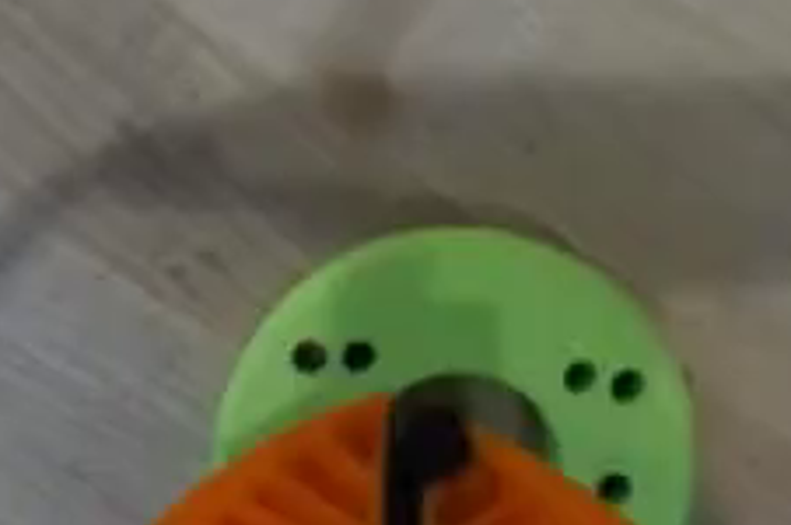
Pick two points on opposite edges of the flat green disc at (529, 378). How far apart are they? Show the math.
True size ~ 7.9 cm
Edges: (260, 325), (689, 410)
Apparent size = sqrt((689 - 260)**2 + (410 - 325)**2) = 437 px
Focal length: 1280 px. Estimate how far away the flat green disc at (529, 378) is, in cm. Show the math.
Depth = focal length * true size / apparent size = 1280 * 7.9 / 437 = 23.1 cm
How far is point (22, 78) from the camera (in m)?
0.233
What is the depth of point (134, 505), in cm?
24.8
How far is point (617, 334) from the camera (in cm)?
23.0
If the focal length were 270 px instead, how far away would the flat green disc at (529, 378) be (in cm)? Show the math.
Depth = focal length * true size / apparent size = 270 * 7.9 / 437 = 4.9 cm
